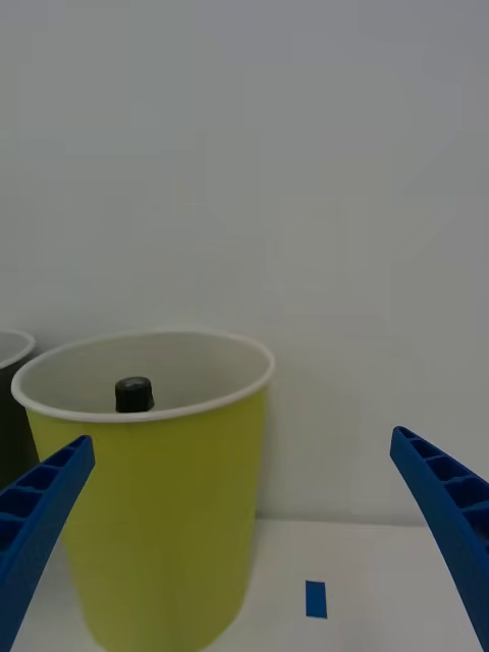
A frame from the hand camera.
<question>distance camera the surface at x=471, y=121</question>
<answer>About 345 millimetres.</answer>
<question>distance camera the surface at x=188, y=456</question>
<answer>About 256 millimetres.</answer>
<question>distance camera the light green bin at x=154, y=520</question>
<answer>About 268 millimetres.</answer>
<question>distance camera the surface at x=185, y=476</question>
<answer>About 261 millimetres.</answer>
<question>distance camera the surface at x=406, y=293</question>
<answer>About 392 millimetres.</answer>
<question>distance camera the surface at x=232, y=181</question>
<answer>About 378 millimetres.</answer>
